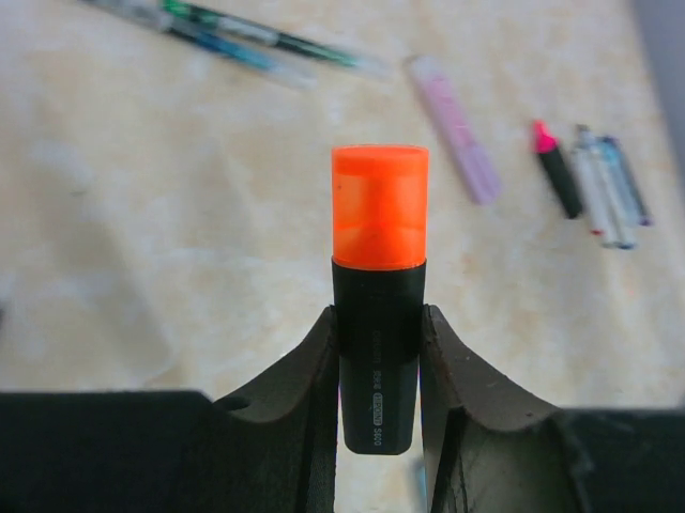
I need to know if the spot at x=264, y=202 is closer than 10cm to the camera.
No
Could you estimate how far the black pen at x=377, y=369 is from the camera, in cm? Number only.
14.2
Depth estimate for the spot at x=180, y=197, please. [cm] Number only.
24.3
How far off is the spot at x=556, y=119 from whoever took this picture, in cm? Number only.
42.9
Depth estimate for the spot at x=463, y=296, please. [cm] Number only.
33.8
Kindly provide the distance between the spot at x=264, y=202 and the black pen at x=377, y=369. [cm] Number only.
15.0
